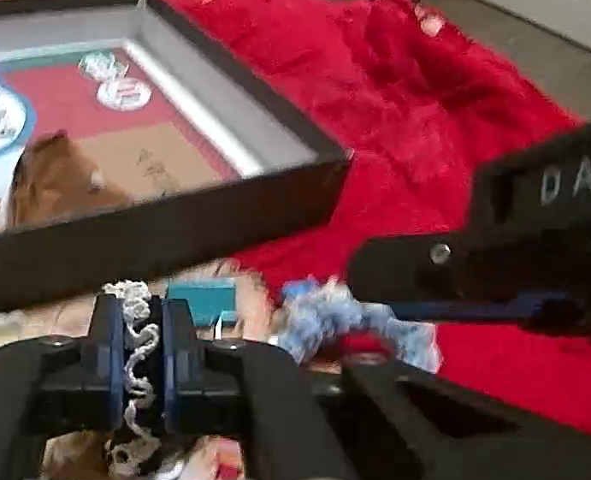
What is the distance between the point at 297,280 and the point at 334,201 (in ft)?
0.166

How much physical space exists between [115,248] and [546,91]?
2.140 meters

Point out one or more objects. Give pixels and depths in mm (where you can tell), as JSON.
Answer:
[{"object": "grey-blue scrunchie", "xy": [351, 322], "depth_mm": 222}, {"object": "red blanket", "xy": [448, 94], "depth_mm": 435}, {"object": "box", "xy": [63, 265], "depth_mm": 220}, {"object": "teal clip", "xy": [204, 299]}]

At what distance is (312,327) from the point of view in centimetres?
21.6

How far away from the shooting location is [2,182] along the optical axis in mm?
268

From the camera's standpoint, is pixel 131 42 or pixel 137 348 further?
pixel 131 42

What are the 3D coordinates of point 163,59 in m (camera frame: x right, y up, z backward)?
(-0.084, 0.118, -0.399)

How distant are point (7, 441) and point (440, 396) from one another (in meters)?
0.059

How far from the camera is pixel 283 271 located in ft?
0.890

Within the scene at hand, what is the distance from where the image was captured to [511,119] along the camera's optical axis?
0.401 metres

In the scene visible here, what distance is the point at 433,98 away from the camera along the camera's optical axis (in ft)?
1.467

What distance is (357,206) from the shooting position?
1.045ft

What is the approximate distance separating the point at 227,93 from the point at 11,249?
18.5 centimetres

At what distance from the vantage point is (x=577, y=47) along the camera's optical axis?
2.633m

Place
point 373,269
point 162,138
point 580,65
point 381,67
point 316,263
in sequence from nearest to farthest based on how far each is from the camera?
point 373,269 → point 316,263 → point 162,138 → point 381,67 → point 580,65

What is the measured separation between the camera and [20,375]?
0.281 feet

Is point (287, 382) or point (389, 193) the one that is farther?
point (389, 193)

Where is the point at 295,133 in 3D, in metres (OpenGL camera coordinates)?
(0.000, 0.052, -0.315)
